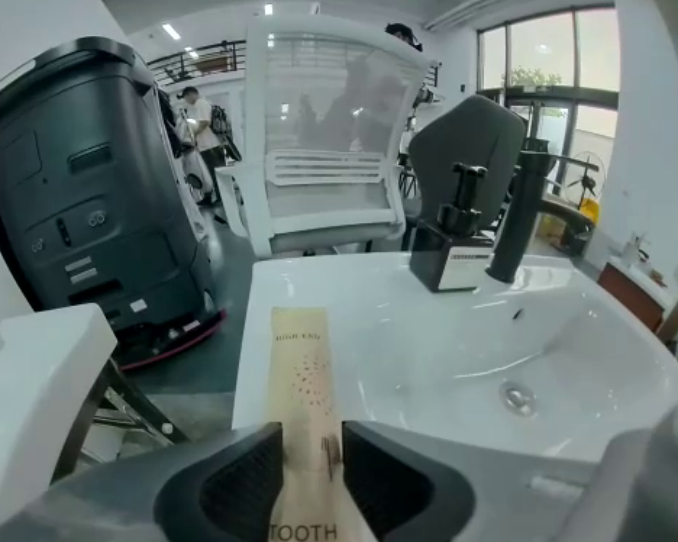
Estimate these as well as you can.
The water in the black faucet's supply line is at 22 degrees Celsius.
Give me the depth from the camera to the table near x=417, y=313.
It's about 8.3in away.
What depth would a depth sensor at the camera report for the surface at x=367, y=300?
About 8.7in from the camera.
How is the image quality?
Bright but a bit soft, with wide-angle distortion
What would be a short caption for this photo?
Gripper and tan packet by a white sink
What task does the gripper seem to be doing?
Picking up or placing a tan packet
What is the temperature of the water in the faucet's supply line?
The water is at 22 degrees Celsius.
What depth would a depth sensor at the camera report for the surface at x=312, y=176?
I'd say 21.6in.
